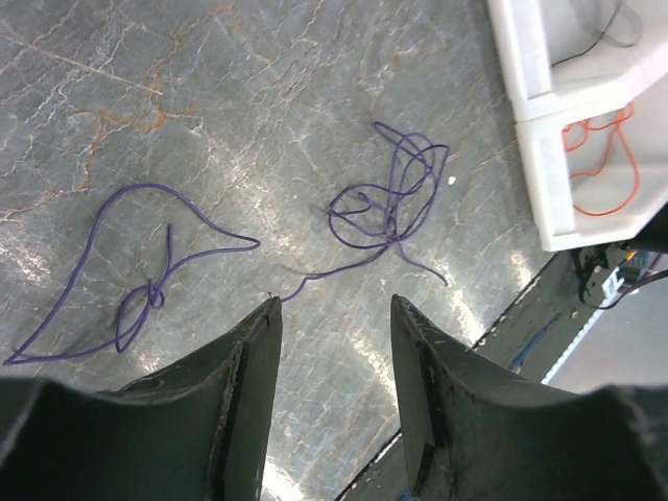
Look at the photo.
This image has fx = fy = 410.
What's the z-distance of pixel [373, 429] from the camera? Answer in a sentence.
The estimated depth of pixel [373, 429] from the camera is 330 millimeters.

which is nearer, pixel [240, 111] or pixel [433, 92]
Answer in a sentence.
In the comparison between pixel [240, 111] and pixel [433, 92], the closer to the camera is pixel [240, 111].

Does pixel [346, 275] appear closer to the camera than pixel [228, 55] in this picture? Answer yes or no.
No.

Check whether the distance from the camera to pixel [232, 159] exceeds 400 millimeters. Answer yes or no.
No.

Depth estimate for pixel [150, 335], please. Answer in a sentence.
Relative to the camera, pixel [150, 335] sits at a depth of 227 millimeters.

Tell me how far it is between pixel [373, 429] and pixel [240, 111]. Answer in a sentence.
Taking depth into account, pixel [373, 429] and pixel [240, 111] are 258 millimeters apart.

